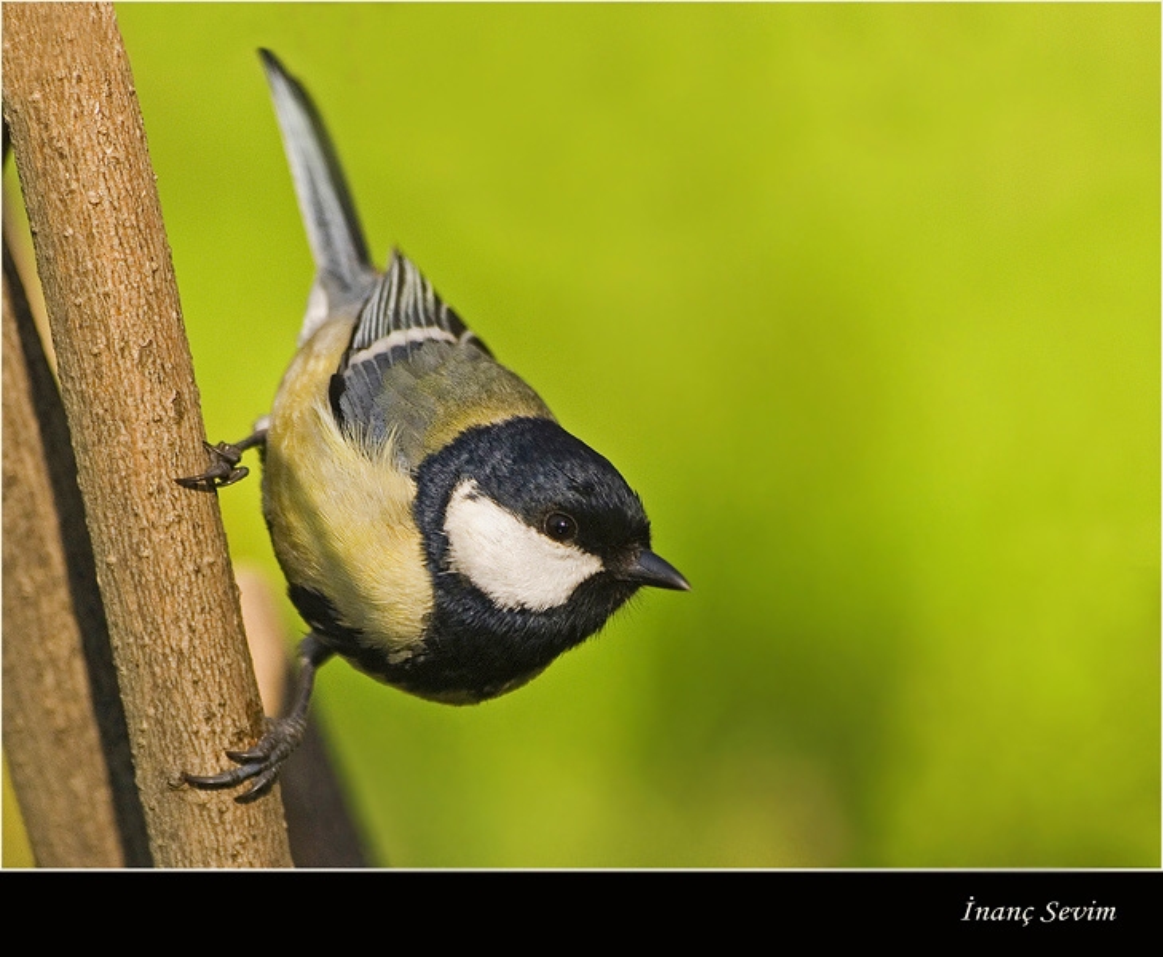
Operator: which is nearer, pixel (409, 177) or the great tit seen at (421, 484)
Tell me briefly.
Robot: The great tit seen at (421, 484) is closer to the camera.
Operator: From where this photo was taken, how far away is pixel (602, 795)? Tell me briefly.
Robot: Depth: 29.5 cm.
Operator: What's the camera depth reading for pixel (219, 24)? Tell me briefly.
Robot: It's about 30.9 cm away.
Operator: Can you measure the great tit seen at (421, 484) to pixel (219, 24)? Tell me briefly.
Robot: Roughly 9.6 cm in a straight line.
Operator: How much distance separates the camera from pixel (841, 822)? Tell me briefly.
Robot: It's 28.8 cm away.
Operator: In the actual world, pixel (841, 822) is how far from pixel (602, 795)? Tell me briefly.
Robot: Around 3.9 cm.
